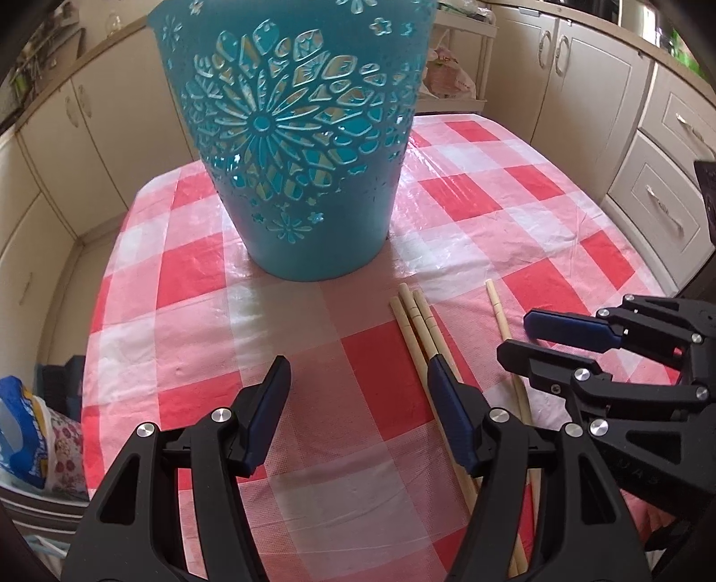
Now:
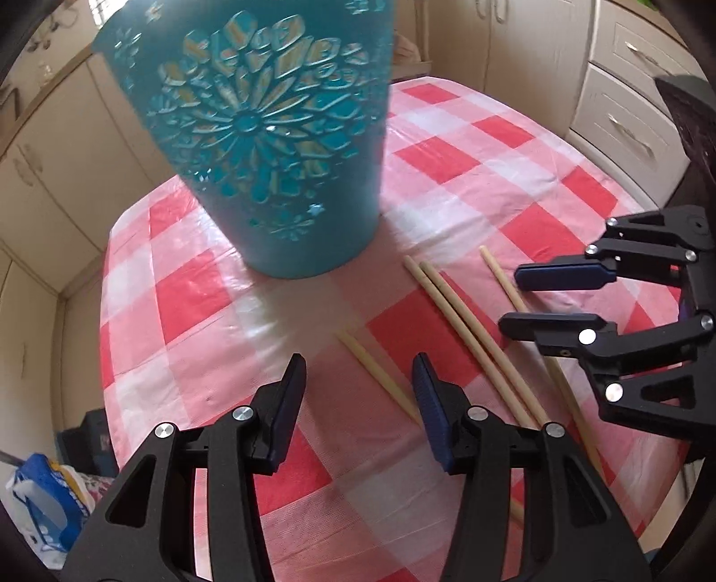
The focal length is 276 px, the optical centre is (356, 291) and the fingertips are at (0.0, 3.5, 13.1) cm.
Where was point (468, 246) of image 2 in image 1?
[466, 287]
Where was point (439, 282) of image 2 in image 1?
[427, 316]
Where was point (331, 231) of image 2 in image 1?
[329, 242]
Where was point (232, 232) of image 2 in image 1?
[239, 221]
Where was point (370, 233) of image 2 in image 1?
[371, 253]
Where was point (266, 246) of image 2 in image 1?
[266, 242]
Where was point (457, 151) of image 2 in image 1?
[482, 192]
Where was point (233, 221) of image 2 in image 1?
[240, 212]
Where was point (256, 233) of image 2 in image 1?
[258, 228]
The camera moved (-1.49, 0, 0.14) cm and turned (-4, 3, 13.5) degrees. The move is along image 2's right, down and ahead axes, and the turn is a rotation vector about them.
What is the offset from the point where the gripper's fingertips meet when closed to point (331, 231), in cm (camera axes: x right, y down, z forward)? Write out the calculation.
Same point in image 1: (329, 242)
Lens distortion: small
Corrected for the turn = (329, 242) rotated by (4, -3, -13.5) degrees = (301, 231)
Shift in x = 301 − 331 = -30 px
Pixels from centre = 301 − 356 = -55 px
Depth = (focal length × move right − pixels from centre × move ahead) / shift = (276 × (-1.49) − (-55) × 0.14) / (-30) = (-411.24 − (-7.7)) / (-30) = -403.54 / (-30) = 13.5 cm
Right of the camera = (x − centre x) × depth / focal length = (331 − 356) × 13.5 / 276 = -1.2 cm
Down from the camera = (y − centre y) × depth / focal length = (231 − 291) × 13.5 / 276 = -2.9 cm
From the fingertips = (right, down, depth) − fingertips = (-1.2, -2.9, 13.5) − (0.0, 3.5, 13.1) = (-1.2, -6.4, 0.4) cm
Between the fingers? no
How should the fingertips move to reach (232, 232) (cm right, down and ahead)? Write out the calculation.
Same point in image 1: (239, 221)
Lens distortion: small
Corrected for the turn = (239, 221) rotated by (4, -3, -13.5) degrees = (203, 231)
Shift in x = 203 − 232 = -29 px
Pixels from centre = 203 − 356 = -153 px
Depth = (focal length × move right − pixels from centre × move ahead) / shift = (276 × (-1.49) − (-153) × 0.14) / (-29) = (-411.24 − (-21.42)) / (-29) = -389.82 / (-29) = 13.4 cm
Right of the camera ≈ -6.6 cm
Down from the camera ≈ -3.1 cm
From the fingertips = (right, down, depth) − fingertips = (-6.6, -3.1, 13.4) − (0.0, 3.5, 13.1) = (-6.6, -6.6, 0.3) cm
Between the fingers? no
